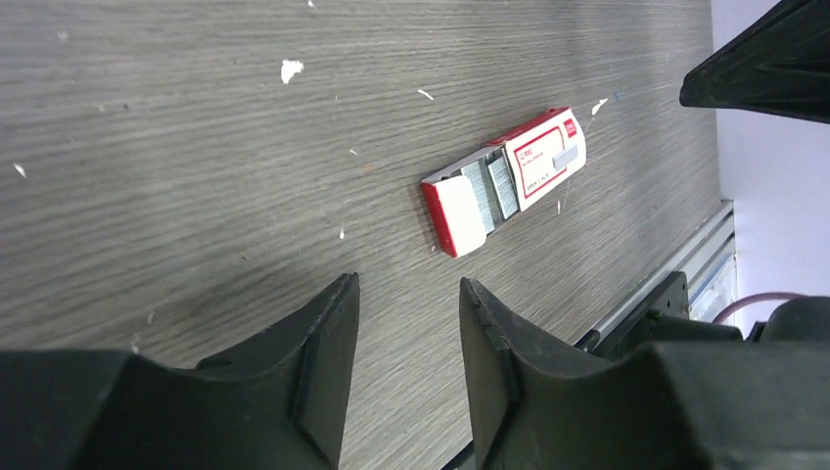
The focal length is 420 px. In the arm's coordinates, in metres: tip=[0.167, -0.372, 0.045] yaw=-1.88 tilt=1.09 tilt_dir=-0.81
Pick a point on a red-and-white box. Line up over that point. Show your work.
Red-and-white box: at (491, 185)
Going straight down, the gripper lands at: (357, 282)
Error right in the picture ≈ 0.066 m
Error up in the picture ≈ 0.044 m
Picture right, in the arm's axes = (cos(yaw), sin(yaw)) = (cos(-1.88), sin(-1.88)) = (-0.304, -0.953)
Picture up, in the arm's axes = (-sin(yaw), cos(yaw)) = (0.953, -0.304)
Move = error right × picture right + error up × picture up = 0.066 × (-0.304, -0.953) + 0.044 × (0.953, -0.304) = (0.022, -0.076) m
Target = tip + move = (0.167, -0.372) + (0.022, -0.076) = (0.189, -0.448) m
Distance to move = √(0.022² + (-0.076)²) = 0.079 m
Lined up before the move (within 0.02 m)? 0.079 ≥ 0.02, so no
